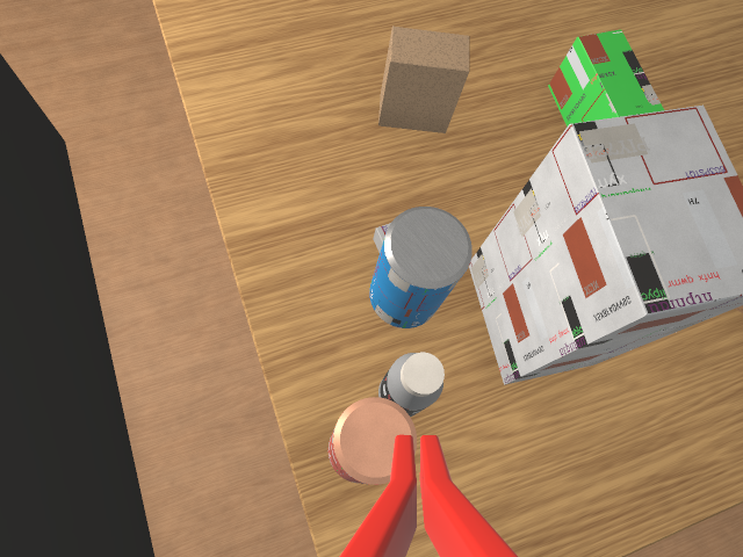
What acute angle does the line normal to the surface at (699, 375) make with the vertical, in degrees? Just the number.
0

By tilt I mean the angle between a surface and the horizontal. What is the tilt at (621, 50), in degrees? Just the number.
0

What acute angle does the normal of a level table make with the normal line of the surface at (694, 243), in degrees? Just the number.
0

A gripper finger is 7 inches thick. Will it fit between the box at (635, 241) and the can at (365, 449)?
no

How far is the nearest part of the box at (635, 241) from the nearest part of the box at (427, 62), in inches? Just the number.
6

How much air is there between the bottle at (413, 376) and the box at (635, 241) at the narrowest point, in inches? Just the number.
3

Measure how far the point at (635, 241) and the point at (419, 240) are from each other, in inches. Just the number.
6

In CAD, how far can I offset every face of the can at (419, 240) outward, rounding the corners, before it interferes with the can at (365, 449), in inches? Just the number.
3

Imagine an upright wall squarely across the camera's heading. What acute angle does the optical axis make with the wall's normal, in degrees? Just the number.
69

